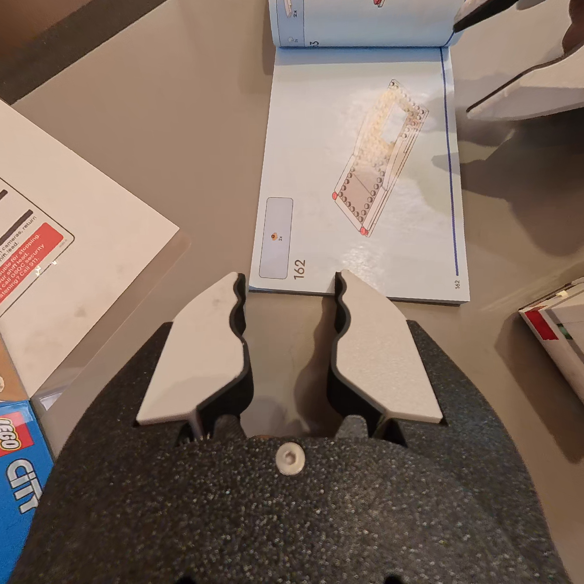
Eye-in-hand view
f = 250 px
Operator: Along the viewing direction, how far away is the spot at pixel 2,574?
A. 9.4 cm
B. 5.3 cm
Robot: A
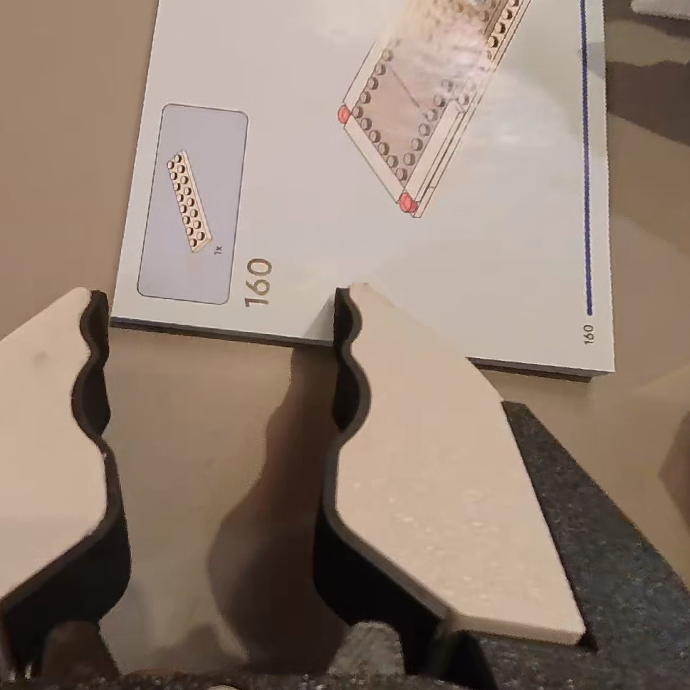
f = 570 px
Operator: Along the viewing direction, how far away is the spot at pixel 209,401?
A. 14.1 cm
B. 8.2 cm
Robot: A
